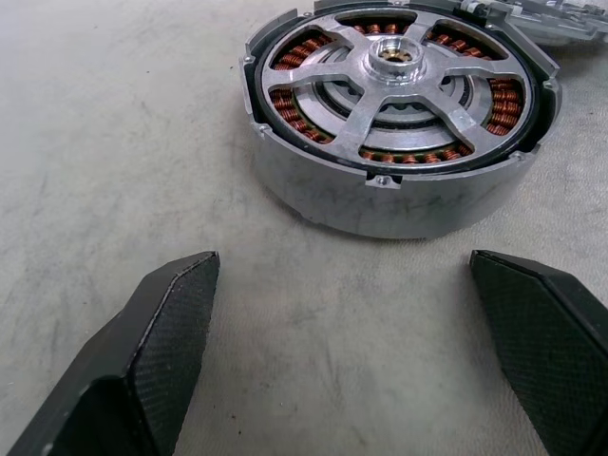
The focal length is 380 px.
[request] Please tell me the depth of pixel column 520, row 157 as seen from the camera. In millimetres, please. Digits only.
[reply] 79
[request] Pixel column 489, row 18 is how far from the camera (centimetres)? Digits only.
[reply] 10.9
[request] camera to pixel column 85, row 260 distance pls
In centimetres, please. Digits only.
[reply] 9.4
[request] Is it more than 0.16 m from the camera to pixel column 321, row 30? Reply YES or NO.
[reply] NO.
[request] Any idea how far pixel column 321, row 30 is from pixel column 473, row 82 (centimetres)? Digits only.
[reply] 4.6
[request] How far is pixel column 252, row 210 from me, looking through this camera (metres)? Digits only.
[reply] 0.103
